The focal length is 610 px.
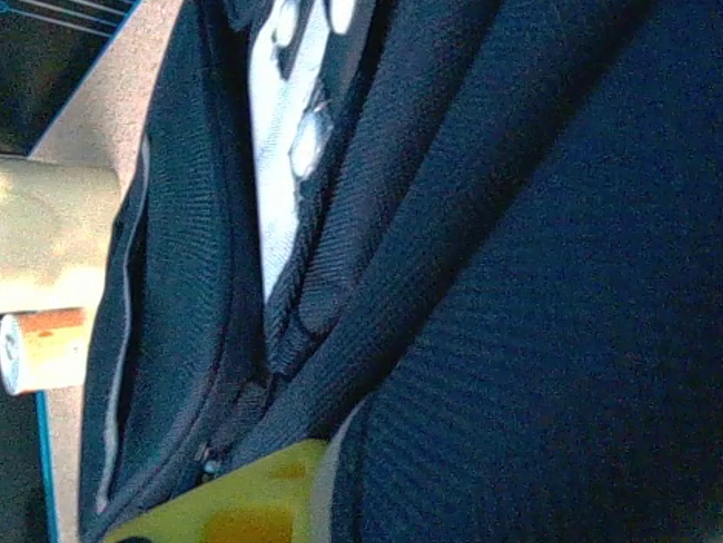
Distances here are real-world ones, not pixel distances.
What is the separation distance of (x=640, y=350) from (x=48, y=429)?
2.582 feet

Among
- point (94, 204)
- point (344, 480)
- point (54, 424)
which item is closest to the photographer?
point (344, 480)

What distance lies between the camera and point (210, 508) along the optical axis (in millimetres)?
70

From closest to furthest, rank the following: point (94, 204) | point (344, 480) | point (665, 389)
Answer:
point (665, 389), point (344, 480), point (94, 204)

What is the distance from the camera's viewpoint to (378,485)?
2.88 inches

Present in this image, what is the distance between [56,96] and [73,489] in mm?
417

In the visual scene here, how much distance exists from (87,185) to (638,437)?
1.678ft

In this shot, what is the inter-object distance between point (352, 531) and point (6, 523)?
31.02 inches

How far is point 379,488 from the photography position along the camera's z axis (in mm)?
72

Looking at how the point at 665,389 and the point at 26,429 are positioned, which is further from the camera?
the point at 26,429

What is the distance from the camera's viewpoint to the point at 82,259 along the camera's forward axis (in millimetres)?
492

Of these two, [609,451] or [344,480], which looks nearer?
[609,451]

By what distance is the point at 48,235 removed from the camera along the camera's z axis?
469 millimetres

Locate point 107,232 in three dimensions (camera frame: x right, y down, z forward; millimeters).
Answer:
(-217, -34, 504)

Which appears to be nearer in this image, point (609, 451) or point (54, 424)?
point (609, 451)

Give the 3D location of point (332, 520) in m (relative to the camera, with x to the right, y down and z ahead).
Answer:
(-0.003, 0.027, 0.067)

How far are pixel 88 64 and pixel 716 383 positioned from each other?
0.65 meters

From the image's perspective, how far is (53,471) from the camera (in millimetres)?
671

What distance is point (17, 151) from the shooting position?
738mm

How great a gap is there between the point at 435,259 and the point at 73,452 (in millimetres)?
637

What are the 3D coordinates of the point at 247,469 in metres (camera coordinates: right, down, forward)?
(-0.015, 0.026, 0.080)

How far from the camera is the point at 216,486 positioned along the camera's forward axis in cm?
7.5

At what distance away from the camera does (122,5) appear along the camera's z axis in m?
0.51
